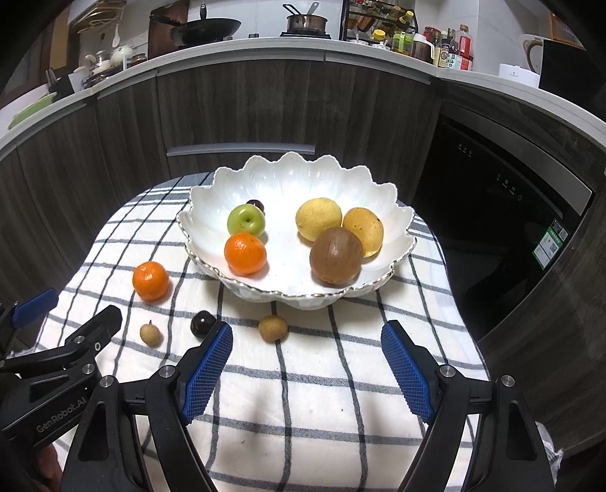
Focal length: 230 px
Between the small dark fruit located at (203, 321) and the brown kiwi, the greater distance from the camera belongs to the brown kiwi.
The estimated width of the brown kiwi is 55 mm.
The distance from the camera to the white scalloped bowl is 369 mm.
Out of the checked cloth and the black appliance located at (502, 207), closest to the camera is the checked cloth.
